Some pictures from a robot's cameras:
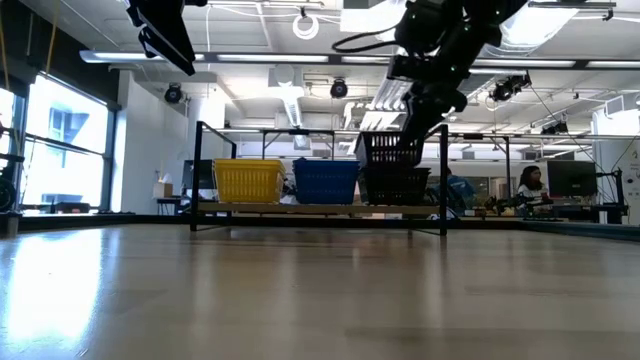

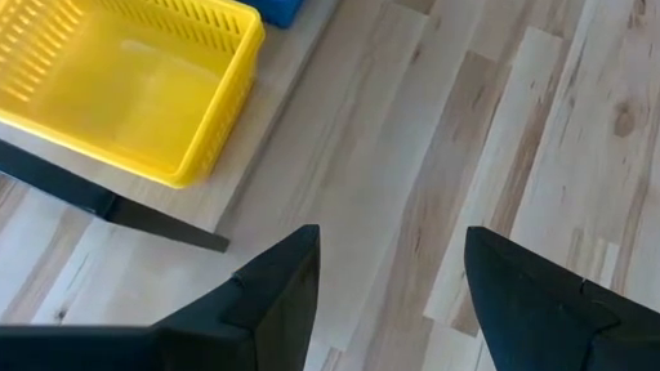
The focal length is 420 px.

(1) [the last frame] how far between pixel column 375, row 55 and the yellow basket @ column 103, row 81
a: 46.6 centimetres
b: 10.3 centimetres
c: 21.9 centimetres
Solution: c
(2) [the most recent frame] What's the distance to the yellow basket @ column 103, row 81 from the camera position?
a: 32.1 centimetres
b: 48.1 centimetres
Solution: a
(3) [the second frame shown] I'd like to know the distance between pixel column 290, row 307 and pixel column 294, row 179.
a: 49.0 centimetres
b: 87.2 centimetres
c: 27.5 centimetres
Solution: c
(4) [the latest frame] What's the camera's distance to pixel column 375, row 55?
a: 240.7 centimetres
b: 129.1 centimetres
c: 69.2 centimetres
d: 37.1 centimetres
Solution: d
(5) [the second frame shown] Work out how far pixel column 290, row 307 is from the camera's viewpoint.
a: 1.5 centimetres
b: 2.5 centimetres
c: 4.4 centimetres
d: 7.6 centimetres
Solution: d
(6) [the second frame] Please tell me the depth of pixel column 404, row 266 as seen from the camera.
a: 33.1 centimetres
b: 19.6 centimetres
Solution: a
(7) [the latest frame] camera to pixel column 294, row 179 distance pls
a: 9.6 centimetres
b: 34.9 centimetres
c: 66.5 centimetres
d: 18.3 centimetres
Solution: b
